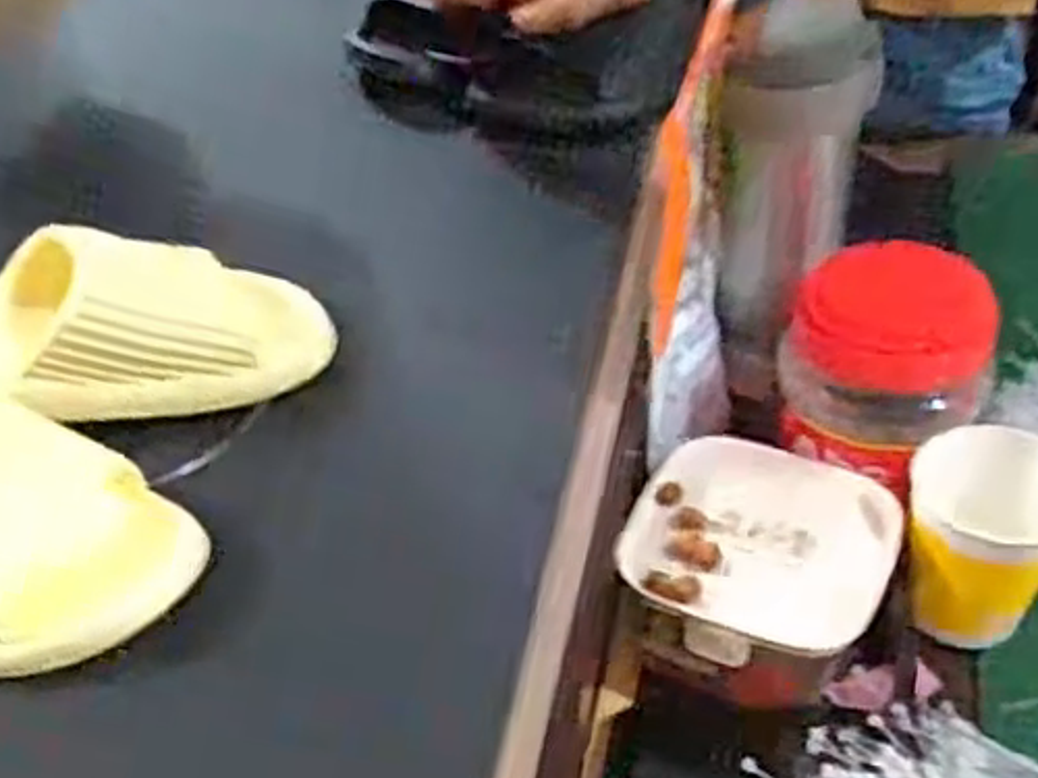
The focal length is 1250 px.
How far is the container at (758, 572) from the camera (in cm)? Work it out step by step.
Endpoints: (629, 515), (872, 623)
Actual size ≈ 12.2 cm
Size in the image = √((872 - 629)² + (623 - 515)²) = 266 px
Depth = focal length × actual size / size in the image = 1250 × 12.2 / 266 = 57.3 cm
